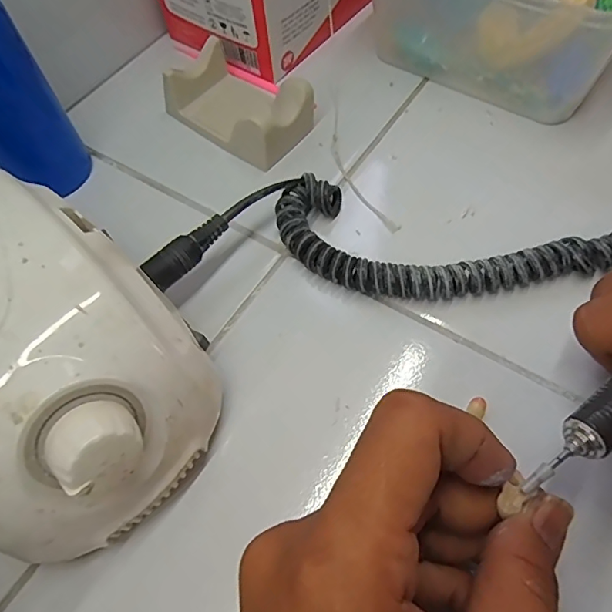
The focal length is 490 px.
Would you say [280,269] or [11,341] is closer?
[11,341]

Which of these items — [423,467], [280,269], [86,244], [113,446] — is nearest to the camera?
[423,467]

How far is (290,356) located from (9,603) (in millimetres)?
147

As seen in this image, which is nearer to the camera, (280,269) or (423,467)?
(423,467)

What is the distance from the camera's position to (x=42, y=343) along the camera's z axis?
0.161 meters

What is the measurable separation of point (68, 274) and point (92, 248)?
1.9cm

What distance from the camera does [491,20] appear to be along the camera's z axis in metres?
0.264

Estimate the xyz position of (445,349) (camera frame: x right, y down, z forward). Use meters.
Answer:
(0.065, 0.020, 0.231)

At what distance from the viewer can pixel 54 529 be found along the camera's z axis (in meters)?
0.169

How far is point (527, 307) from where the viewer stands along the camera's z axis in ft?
0.783

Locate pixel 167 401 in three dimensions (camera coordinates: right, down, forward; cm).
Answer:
(-5.1, 3.5, 18.1)

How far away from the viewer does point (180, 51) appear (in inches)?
14.13

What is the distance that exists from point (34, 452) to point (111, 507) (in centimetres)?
3.7

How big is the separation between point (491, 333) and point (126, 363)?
16.3cm

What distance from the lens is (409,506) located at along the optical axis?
12.9cm

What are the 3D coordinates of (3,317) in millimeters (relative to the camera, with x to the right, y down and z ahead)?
(-99, 4, 161)

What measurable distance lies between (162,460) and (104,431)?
0.038 meters

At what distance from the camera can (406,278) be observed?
23.4 cm

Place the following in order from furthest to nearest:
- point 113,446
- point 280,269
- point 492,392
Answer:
point 280,269 → point 492,392 → point 113,446

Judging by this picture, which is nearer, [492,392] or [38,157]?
[492,392]

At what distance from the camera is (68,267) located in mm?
174

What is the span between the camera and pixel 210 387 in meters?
0.202

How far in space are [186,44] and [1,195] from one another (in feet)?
0.749
